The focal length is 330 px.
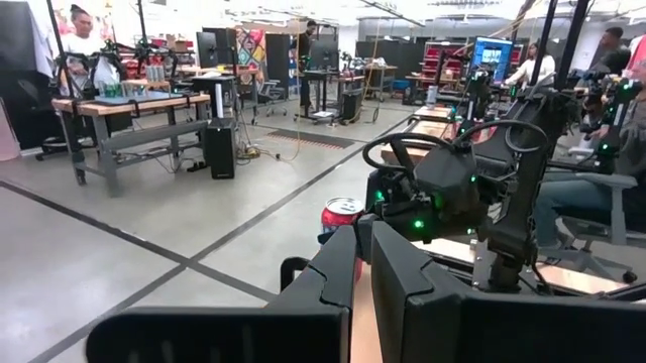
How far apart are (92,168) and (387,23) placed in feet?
15.57

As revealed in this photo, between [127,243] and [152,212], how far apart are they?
50.1 cm

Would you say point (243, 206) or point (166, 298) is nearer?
point (166, 298)

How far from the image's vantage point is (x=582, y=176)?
1669 mm

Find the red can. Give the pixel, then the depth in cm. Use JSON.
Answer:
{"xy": [342, 214], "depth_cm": 46.9}

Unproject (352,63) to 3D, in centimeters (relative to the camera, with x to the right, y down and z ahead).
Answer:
(47.6, -208.3, 560.7)

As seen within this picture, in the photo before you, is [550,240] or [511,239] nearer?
[511,239]

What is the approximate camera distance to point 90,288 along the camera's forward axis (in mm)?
1906

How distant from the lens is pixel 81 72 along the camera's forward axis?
10.298 ft

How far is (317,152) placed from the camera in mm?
4533

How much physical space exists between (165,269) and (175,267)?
0.06 meters

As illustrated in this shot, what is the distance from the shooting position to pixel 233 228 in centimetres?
263.4

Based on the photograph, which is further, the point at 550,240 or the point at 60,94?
the point at 60,94

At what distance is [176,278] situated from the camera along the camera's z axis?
6.646 feet

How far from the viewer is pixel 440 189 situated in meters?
0.35

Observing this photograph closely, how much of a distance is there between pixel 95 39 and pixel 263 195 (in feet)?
7.67

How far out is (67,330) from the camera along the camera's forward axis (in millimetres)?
1619

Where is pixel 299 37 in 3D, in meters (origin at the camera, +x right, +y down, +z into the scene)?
(-0.419, -2.381, 5.294)
